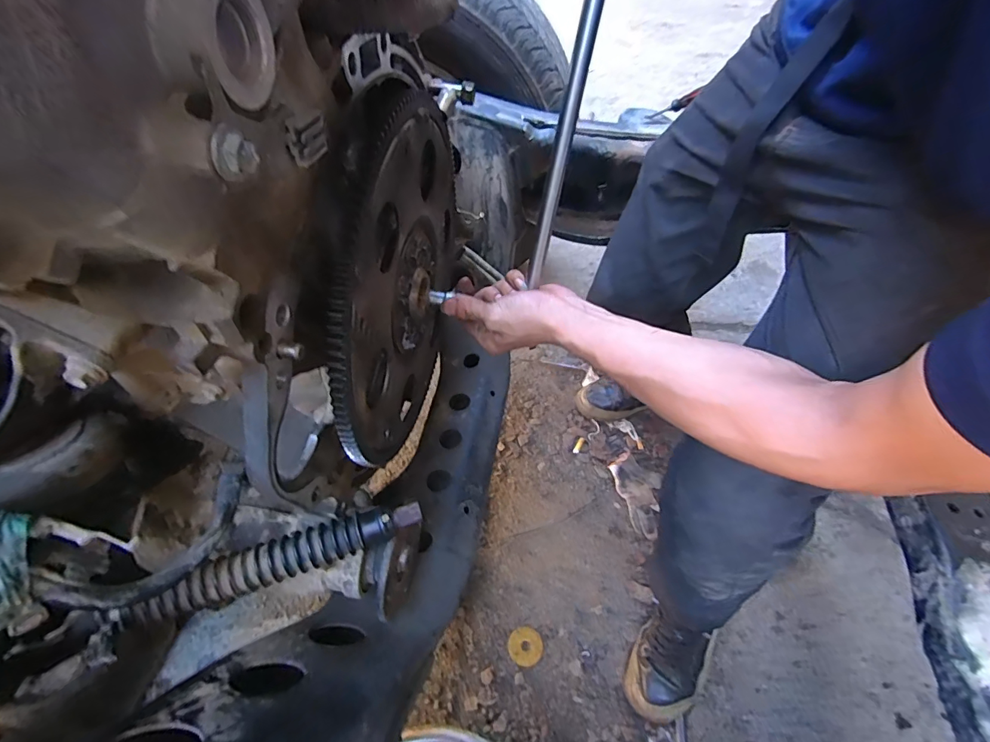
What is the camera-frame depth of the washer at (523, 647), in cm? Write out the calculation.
Edges: (526, 626), (526, 668)
Actual span across the view ~ 7.2 cm
Span in the image = 668 - 626 = 42 px
Focal length ~ 450 px
Depth = focal length * actual span / span in the image = 450 * 7.2 / 42 = 77.1 cm
